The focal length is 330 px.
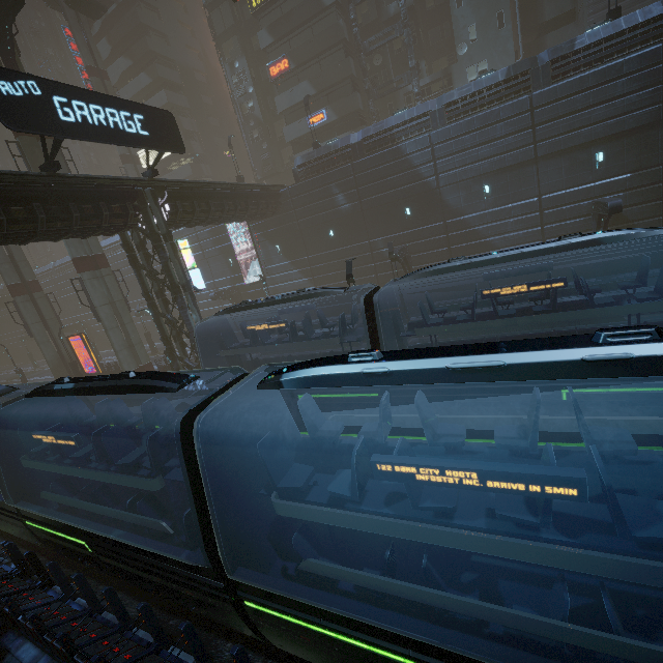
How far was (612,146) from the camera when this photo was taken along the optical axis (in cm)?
1944

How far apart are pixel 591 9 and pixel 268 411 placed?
38328 millimetres

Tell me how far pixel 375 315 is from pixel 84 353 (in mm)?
57820

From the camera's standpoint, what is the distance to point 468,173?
22672 millimetres

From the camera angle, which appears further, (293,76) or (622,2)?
(293,76)

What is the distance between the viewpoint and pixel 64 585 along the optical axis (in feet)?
26.5

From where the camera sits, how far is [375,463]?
3.60 m

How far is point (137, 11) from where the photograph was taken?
135ft

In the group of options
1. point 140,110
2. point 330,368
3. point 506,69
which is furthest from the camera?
point 506,69

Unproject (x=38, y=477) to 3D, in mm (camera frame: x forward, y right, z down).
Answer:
(9812, -8663, 4308)

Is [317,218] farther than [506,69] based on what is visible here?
Yes

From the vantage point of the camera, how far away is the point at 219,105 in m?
52.0

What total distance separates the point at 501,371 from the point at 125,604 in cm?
1100

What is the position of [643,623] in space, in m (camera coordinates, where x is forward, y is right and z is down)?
(4.10, 3.86, 3.61)

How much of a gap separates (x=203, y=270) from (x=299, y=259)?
40.5ft

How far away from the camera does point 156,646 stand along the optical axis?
6.35 meters

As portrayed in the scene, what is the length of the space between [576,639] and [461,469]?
2.15 metres

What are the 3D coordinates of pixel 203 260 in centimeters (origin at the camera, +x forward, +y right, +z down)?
(3547, -1369, -759)

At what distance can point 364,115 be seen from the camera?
3478 cm

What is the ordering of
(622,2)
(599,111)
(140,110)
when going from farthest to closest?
(622,2)
(599,111)
(140,110)

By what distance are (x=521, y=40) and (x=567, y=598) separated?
39835mm

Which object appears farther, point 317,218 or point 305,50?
point 305,50

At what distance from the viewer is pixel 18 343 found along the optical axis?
6028cm
